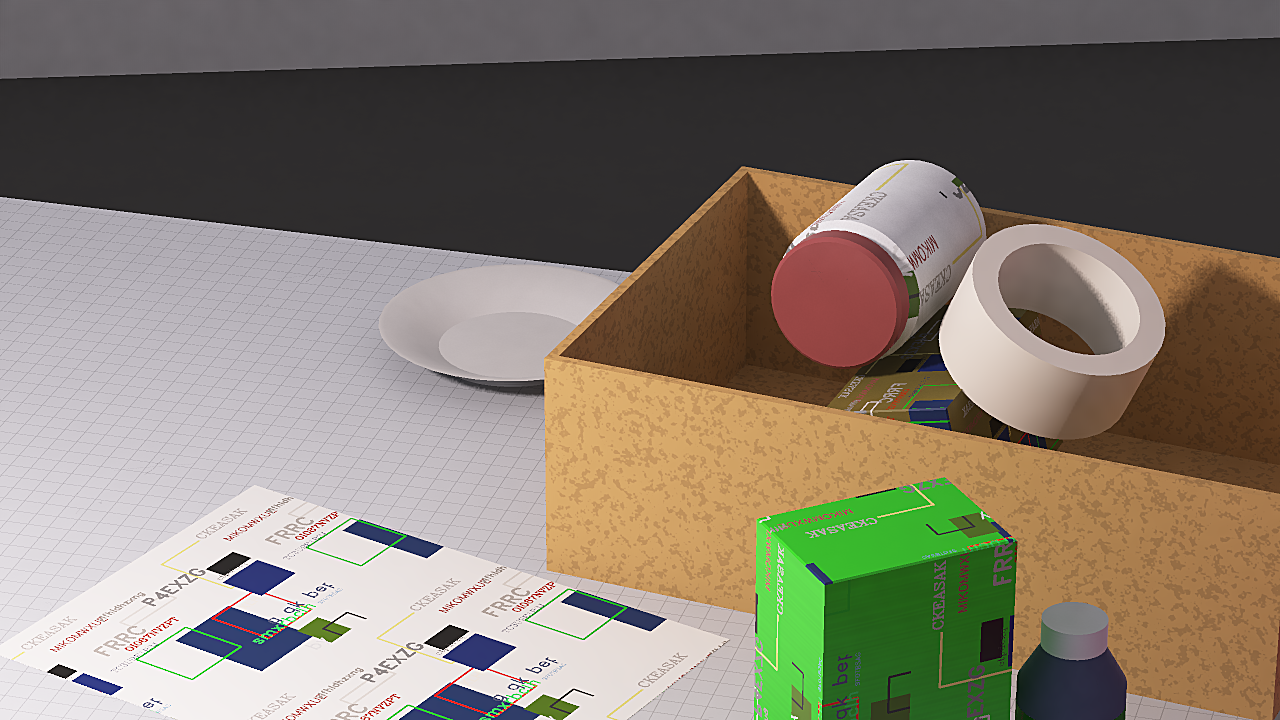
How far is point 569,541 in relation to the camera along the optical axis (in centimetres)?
215.4

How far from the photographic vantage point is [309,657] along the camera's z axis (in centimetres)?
208.8

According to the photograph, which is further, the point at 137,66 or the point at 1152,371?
the point at 137,66

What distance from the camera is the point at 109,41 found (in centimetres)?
463.1

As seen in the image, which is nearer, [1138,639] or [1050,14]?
[1138,639]

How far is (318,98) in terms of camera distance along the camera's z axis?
15.055ft

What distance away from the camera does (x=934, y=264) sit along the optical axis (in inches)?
85.58

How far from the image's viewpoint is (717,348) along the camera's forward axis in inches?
91.64

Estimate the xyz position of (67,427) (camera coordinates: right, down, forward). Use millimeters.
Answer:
(-310, 37, 2311)

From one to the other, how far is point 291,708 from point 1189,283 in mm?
538

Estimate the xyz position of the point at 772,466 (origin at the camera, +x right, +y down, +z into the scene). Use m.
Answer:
(0.065, 0.052, 2.087)

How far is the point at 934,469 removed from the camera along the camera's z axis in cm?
205.0

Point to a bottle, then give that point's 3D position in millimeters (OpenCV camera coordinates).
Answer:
[1071, 669], at (193, 138, 1905)

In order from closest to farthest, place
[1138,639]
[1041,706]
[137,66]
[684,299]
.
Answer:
[1041,706], [1138,639], [684,299], [137,66]

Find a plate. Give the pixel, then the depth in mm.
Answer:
(491, 320), 2422 mm

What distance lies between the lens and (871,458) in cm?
206.2

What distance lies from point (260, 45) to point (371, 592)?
8.394 ft

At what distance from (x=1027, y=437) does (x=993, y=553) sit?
35.7cm

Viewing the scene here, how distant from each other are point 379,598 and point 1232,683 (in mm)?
429
